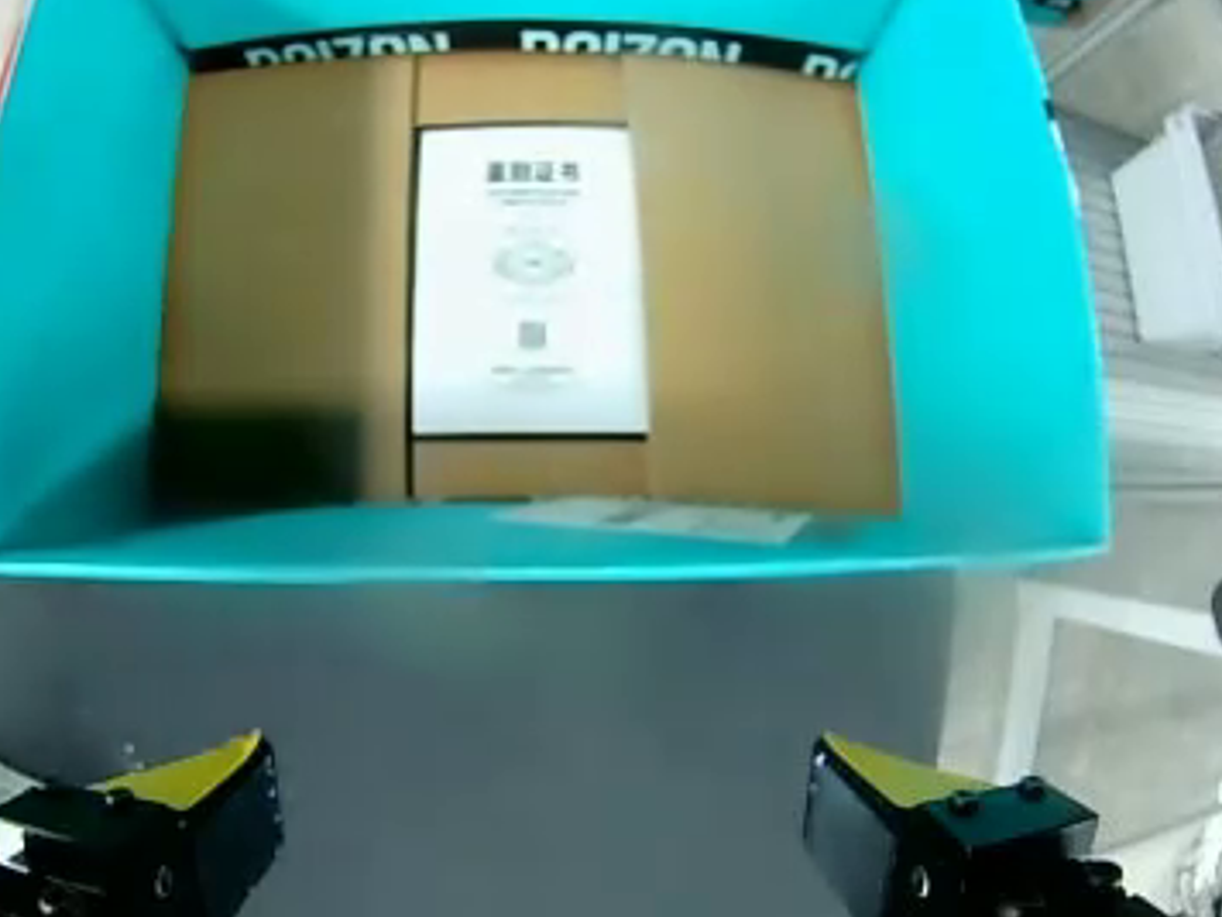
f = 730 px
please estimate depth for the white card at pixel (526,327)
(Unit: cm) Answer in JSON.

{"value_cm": 34.7}

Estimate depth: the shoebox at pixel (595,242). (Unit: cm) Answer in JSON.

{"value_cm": 34.7}

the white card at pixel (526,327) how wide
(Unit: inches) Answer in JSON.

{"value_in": 4.4}

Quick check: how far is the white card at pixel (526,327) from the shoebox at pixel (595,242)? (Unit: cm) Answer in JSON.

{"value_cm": 5.6}

